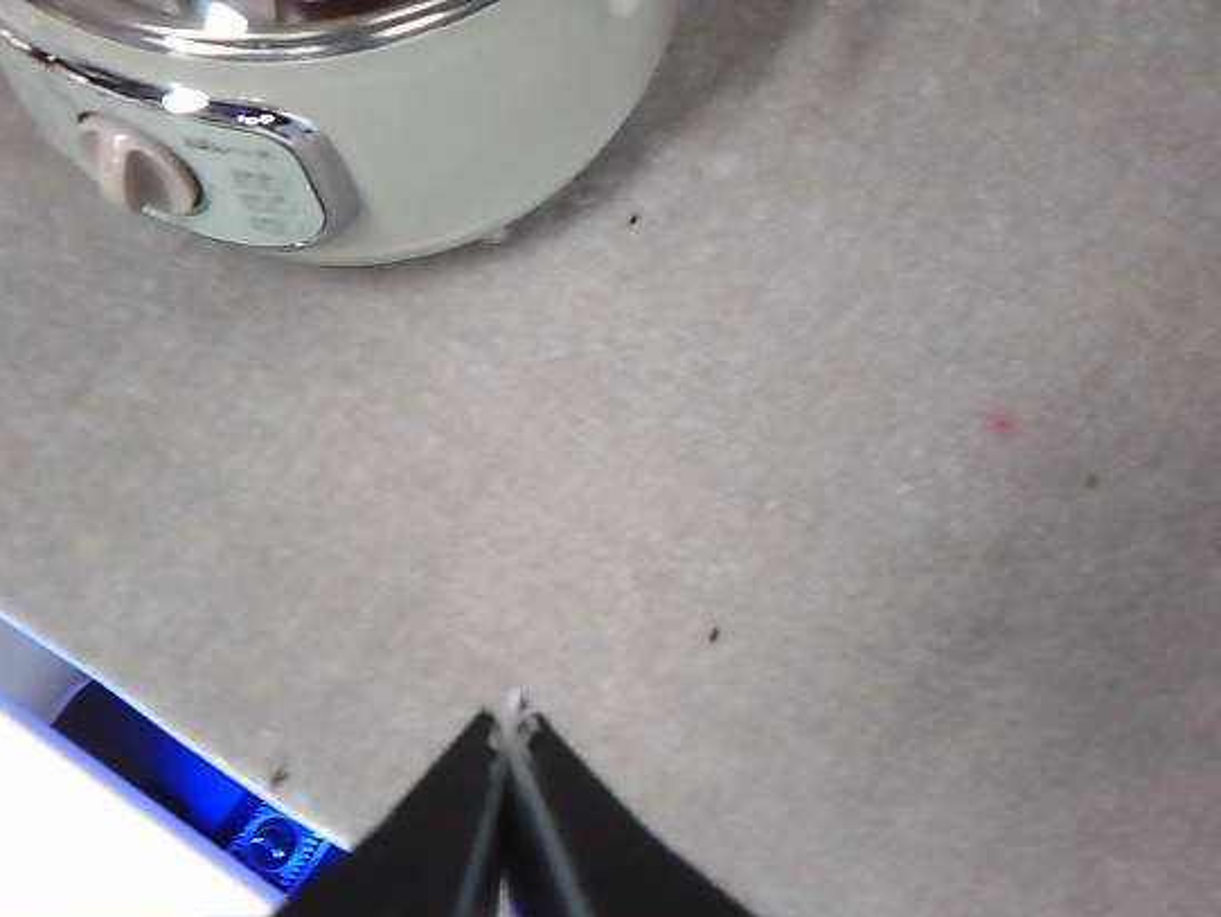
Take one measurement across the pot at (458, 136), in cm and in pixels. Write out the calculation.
Real size ≈ 19.6 cm
Opposite edges: (41, 132), (616, 132)
Size in the image = 616 - 41 = 575 px
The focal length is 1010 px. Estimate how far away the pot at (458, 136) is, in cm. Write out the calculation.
Distance = focal length * real size / size in the image = 1010 * 19.6 / 575 = 34.4 cm
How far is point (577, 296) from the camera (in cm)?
39.6
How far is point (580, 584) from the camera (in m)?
0.374
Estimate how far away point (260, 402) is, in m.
0.393
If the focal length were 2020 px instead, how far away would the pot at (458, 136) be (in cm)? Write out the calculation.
Distance = focal length * real size / size in the image = 2020 * 19.6 / 575 = 68.9 cm
